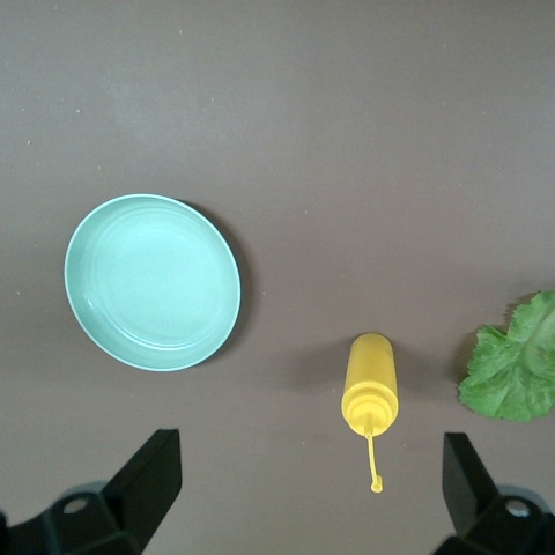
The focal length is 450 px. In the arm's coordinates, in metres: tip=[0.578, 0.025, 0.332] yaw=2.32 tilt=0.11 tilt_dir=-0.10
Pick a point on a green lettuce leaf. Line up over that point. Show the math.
Green lettuce leaf: at (518, 375)
Spot straight below the gripper: (356, 277)
Error right in the image ≈ 0.177 m
Error up in the image ≈ -0.108 m
Image right, in the arm's axes = (cos(yaw), sin(yaw)) = (cos(2.32), sin(2.32)) = (-0.681, 0.732)
Image up, in the arm's axes = (-sin(yaw), cos(yaw)) = (-0.732, -0.681)
Move = error right × image right + error up × image up = 0.177 × (-0.681, 0.732) + (-0.108) × (-0.732, -0.681) = (-0.041, 0.203) m
Goal = tip + move = (0.578, 0.025) + (-0.041, 0.203) = (0.537, 0.228) m
Distance to move = √((-0.041)² + 0.203²) = 0.207 m
Already lined up (within 0.02 m)? 0.207 ≥ 0.02, so no
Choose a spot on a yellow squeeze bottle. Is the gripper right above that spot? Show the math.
Yellow squeeze bottle: at (369, 398)
Spot straight below the gripper: (356, 277)
Error right in the image ≈ 0.017 m
Error up in the image ≈ -0.053 m
Image right, in the arm's axes = (cos(yaw), sin(yaw)) = (cos(2.32), sin(2.32)) = (-0.681, 0.732)
Image up, in the arm's axes = (-sin(yaw), cos(yaw)) = (-0.732, -0.681)
Move = error right × image right + error up × image up = 0.017 × (-0.681, 0.732) + (-0.053) × (-0.732, -0.681) = (0.027, 0.049) m
Goal = tip + move = (0.578, 0.025) + (0.027, 0.049) = (0.605, 0.074) m
Distance to move = √(0.027² + 0.049²) = 0.056 m
Lined up (within 0.02 m)? 0.056 ≥ 0.02, so no
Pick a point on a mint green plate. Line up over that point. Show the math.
Mint green plate: at (150, 271)
Spot straight below the gripper: (356, 277)
Error right in the image ≈ -0.232 m
Error up in the image ≈ 0.006 m
Image right, in the arm's axes = (cos(yaw), sin(yaw)) = (cos(2.32), sin(2.32)) = (-0.681, 0.732)
Image up, in the arm's axes = (-sin(yaw), cos(yaw)) = (-0.732, -0.681)
Move = error right × image right + error up × image up = -0.232 × (-0.681, 0.732) + 0.006 × (-0.732, -0.681) = (0.154, -0.174) m
Goal = tip + move = (0.578, 0.025) + (0.154, -0.174) = (0.732, -0.149) m
Distance to move = √(0.154² + (-0.174)²) = 0.232 m
Already lined up (within 0.02 m)? 0.232 ≥ 0.02, so no
